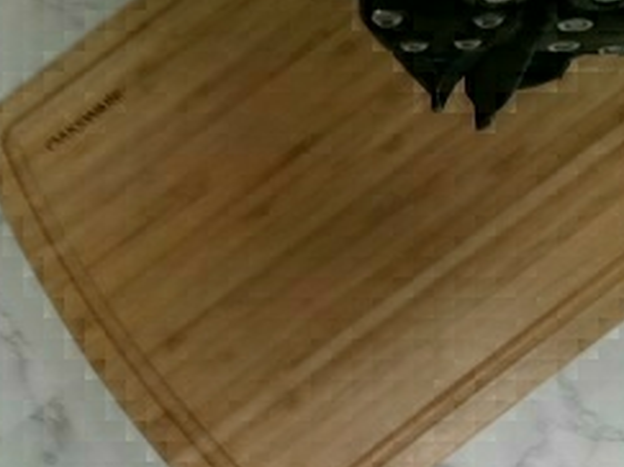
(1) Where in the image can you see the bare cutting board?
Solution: (373, 257)
